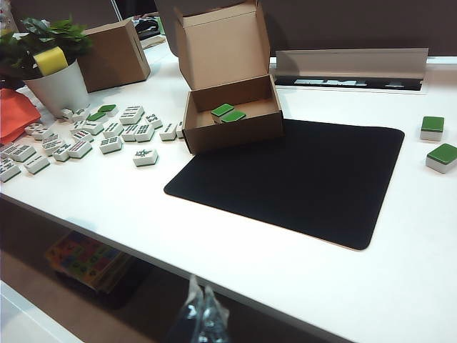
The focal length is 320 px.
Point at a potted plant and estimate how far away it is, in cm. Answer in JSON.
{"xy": [60, 88], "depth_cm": 91.8}
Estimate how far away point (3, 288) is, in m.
0.501
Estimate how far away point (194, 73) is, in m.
0.811
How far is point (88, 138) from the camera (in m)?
0.807
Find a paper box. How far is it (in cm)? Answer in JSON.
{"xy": [239, 134], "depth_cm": 65.0}
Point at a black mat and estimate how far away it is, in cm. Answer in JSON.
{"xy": [293, 179], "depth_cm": 55.1}
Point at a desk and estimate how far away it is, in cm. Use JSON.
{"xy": [400, 271], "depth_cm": 38.9}
